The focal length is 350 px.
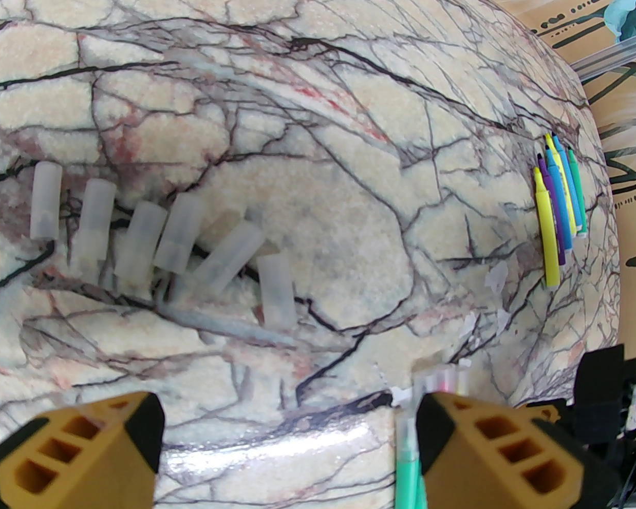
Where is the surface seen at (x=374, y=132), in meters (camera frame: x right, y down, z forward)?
(0.037, -0.076, 0.204)

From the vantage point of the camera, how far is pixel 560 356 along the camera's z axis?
0.304 m

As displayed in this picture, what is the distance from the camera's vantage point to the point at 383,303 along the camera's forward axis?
197 mm

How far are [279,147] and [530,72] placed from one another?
394mm

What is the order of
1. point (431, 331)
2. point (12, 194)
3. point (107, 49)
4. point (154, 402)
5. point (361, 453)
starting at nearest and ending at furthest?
point (154, 402)
point (12, 194)
point (107, 49)
point (361, 453)
point (431, 331)

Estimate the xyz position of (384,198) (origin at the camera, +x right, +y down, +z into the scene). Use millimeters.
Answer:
(40, -33, 203)

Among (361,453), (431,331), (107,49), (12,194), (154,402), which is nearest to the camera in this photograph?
(154,402)

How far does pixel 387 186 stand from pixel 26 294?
0.688 feet

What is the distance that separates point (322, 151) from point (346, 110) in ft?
0.117

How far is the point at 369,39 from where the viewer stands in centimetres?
21.3

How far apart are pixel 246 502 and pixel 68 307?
144mm

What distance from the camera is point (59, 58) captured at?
0.124 m

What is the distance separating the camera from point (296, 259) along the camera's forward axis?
176 mm

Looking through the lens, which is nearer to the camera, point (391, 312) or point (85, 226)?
point (85, 226)

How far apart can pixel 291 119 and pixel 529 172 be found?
25.3cm

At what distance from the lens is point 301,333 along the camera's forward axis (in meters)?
0.175

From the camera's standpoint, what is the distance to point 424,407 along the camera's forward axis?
92 millimetres

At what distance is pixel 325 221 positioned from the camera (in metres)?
0.185

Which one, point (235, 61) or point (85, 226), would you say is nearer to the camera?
point (85, 226)

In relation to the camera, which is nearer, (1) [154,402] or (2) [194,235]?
(1) [154,402]

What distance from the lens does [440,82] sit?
24.0 centimetres

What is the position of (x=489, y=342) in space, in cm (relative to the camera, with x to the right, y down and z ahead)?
(13.7, 7.0, 23.9)

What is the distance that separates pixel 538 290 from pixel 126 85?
14.37 inches
